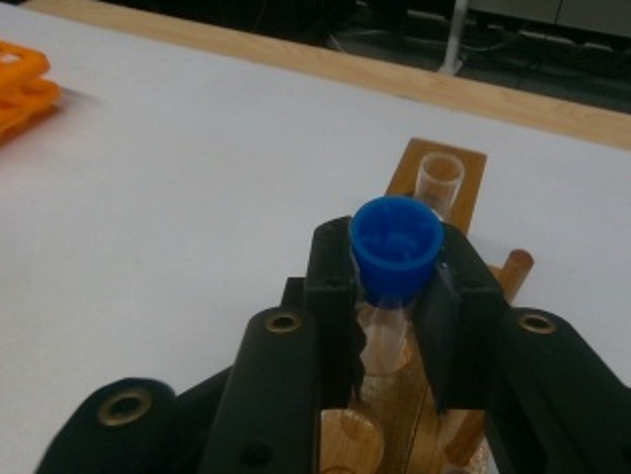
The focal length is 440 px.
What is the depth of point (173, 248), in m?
0.264
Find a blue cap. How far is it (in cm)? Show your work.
Location: (396, 227)
Edges: (396, 197), (396, 300)
Span in pixels = 300 − 197 = 103 px
Real span ≈ 2.2 cm
Distance = focal length × real span / span in pixels = 440 × 2.2 / 103 = 9.4 cm
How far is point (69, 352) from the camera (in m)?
0.217
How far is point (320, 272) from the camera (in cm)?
8.0
